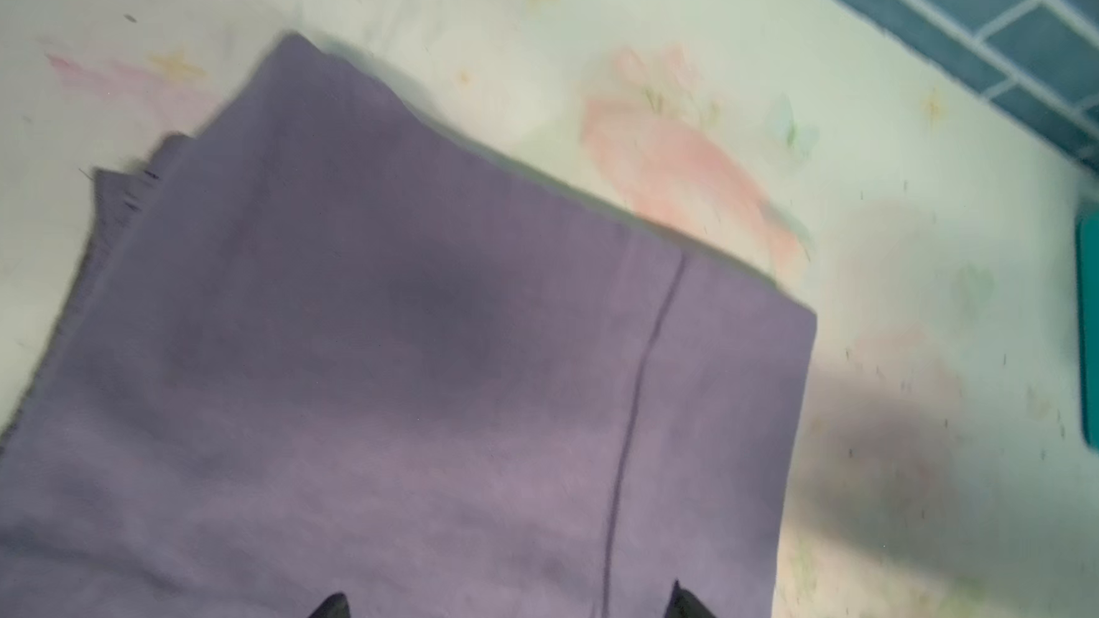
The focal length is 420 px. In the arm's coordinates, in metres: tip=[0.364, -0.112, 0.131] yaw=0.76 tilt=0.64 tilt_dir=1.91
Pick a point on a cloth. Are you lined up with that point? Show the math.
Cloth: at (506, 595)
Spot straight below the gripper: (446, 486)
Error right in the picture ≈ 0.030 m
Error up in the picture ≈ -0.051 m
Picture right, in the arm's axes = (cos(yaw), sin(yaw)) = (cos(0.76), sin(0.76)) = (0.725, 0.689)
Picture up, in the arm's axes = (-sin(yaw), cos(yaw)) = (-0.689, 0.725)
Move = error right · picture right + error up · picture up = 0.030 · (0.725, 0.689) + (-0.051) · (-0.689, 0.725) = (0.057, -0.016) m
Target = tip + move = (0.364, -0.112) + (0.057, -0.016) = (0.421, -0.128) m
Distance to move = √(0.057² + (-0.016)²) = 0.059 m
Lined up (within 0.02 m)? 0.059 ≥ 0.02, so no
